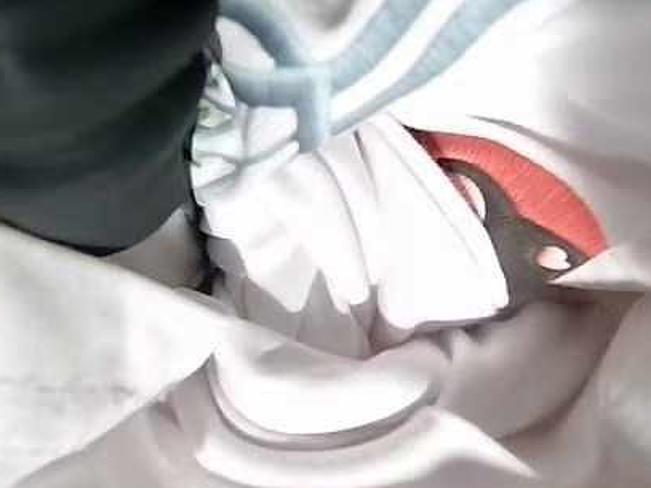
**Question:** Can you tell how far the spot at pixel 34,13 is from the camera?
Options: 2.1 in | 0.7 in | 1.5 in | 1.1 in
**Answer:** 2.1 in

**Question:** From where this photo was taken, how far away is the spot at pixel 87,88?
Options: 5.1 in | 10.2 in | 2.5 in | 20.4 in
**Answer:** 2.5 in

**Question:** What's the camera's distance to the spot at pixel 141,197?
Options: 1.7 in | 3.1 in
**Answer:** 3.1 in

**Question:** camera to the spot at pixel 469,16 distance pls
Options: 3.2 in | 2.0 in
**Answer:** 3.2 in

